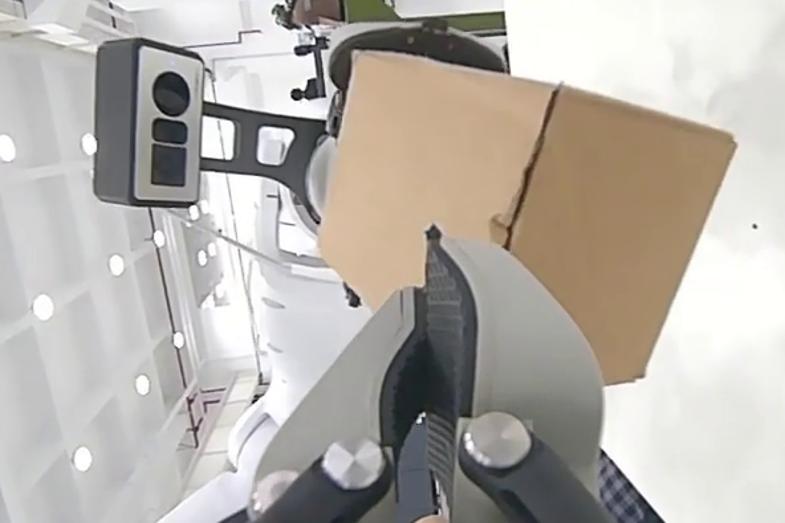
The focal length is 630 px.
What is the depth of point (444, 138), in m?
0.163
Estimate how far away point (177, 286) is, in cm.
658.1
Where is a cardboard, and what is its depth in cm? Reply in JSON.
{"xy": [602, 192], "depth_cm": 15.2}
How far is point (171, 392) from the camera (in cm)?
652.2
